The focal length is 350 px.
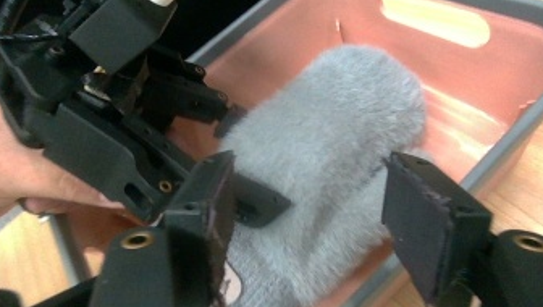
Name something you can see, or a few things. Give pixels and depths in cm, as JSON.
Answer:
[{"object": "sock", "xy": [338, 123], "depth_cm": 19.9}]

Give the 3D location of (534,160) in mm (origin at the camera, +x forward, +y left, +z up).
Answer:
(218, -166, -5)

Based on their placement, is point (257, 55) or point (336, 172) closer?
point (336, 172)

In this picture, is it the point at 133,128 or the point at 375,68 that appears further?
the point at 375,68

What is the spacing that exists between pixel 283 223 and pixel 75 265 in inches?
4.52

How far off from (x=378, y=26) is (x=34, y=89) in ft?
0.766

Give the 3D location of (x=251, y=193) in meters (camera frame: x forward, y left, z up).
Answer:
(0.168, 0.010, -0.019)

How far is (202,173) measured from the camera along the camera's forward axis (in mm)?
92

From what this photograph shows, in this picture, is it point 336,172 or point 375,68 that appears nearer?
point 336,172

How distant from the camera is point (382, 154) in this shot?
0.199 m

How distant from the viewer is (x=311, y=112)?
20.6cm

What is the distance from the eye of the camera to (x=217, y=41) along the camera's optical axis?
258mm

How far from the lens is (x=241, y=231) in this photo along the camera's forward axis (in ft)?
0.604

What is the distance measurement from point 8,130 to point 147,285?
0.137 m

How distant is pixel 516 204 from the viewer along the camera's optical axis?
0.208 m

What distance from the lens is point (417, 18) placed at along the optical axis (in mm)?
252

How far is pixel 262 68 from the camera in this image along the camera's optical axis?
0.289 meters

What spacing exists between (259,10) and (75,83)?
0.160 metres
